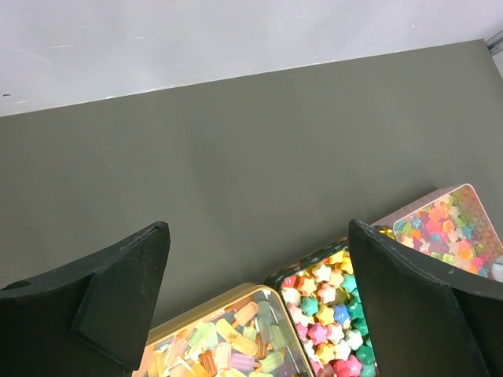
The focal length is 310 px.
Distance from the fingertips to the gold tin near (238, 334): 10 inches.
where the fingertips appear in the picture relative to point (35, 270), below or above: Above.
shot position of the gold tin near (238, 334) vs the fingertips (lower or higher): Lower.
